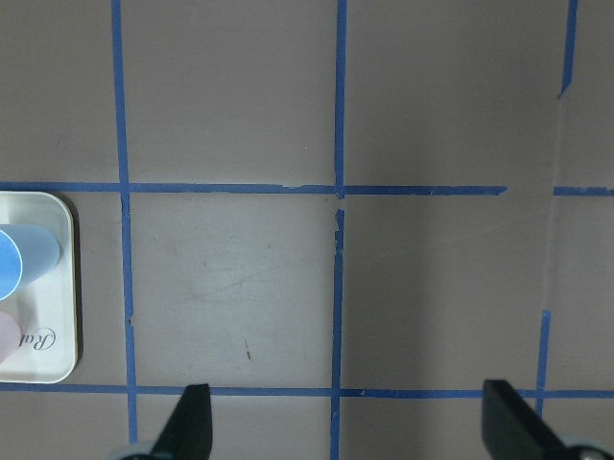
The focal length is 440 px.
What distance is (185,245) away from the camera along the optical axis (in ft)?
1.65

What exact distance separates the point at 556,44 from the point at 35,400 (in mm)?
718

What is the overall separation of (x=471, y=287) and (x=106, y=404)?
0.45 m

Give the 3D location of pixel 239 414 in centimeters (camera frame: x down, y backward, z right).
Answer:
(21.8, -53.1, -8.4)

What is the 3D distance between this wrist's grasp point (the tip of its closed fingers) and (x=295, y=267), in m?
0.35

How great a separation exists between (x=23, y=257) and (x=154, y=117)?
0.19 meters

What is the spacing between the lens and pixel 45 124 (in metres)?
0.49

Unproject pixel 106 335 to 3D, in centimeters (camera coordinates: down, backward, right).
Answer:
(12.2, -51.9, -23.6)

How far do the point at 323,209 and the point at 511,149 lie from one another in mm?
217

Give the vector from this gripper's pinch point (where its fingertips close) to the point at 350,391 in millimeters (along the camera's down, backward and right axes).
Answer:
(132, -366, 36)

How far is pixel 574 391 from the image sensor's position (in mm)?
526

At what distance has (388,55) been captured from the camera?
0.48m

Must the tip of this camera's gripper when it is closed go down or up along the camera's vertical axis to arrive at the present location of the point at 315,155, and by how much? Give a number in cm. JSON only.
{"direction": "up", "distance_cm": 14.1}

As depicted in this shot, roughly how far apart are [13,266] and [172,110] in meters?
0.22

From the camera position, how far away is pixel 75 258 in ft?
1.66

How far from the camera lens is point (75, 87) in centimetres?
48.1

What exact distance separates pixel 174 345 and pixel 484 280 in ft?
1.20

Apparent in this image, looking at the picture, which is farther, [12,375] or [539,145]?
[12,375]

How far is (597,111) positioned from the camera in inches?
19.04

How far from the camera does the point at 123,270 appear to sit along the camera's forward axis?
20.02 inches

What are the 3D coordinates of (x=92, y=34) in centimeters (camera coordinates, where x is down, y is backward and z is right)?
(-21.1, -47.4, -23.2)

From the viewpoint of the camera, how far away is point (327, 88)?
1.577 feet

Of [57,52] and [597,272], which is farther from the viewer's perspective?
[597,272]

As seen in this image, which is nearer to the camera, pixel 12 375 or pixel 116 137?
pixel 116 137

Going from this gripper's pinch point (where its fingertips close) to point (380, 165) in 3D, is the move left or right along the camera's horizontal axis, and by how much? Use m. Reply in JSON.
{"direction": "right", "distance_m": 0.066}
